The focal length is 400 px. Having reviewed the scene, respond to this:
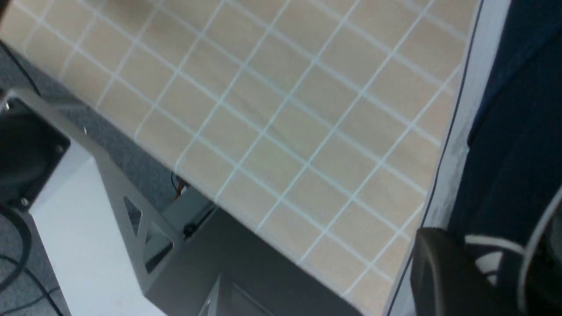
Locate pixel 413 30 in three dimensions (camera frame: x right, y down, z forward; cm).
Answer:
(10.1, -10.0, 30.7)

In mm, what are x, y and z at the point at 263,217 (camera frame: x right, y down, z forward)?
(-16, 51, 351)

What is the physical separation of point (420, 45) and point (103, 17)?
0.911 feet

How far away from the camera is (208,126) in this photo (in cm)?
35.2

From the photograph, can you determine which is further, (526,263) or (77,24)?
(77,24)

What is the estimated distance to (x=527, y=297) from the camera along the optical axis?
8.3cm

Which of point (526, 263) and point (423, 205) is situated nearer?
point (526, 263)

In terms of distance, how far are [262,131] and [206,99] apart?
0.058 m

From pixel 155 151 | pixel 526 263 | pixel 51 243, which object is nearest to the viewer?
pixel 526 263

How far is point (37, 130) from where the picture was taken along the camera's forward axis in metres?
0.398

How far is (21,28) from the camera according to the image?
38.5 cm

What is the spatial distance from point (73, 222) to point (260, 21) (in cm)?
28.8

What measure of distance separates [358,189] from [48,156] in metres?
0.311

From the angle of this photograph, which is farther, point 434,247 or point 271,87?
point 271,87

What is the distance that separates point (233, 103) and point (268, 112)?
0.032 metres

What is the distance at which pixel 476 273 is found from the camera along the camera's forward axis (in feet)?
0.289

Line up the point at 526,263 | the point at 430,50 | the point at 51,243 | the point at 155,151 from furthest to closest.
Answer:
the point at 51,243, the point at 155,151, the point at 430,50, the point at 526,263

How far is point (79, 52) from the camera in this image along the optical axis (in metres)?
0.373

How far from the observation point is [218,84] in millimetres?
345

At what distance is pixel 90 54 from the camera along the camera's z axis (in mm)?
370

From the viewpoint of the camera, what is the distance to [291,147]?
337mm

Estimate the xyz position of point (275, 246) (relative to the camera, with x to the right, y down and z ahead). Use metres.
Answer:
(-0.005, 0.077, 0.357)

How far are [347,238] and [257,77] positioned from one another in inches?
6.15
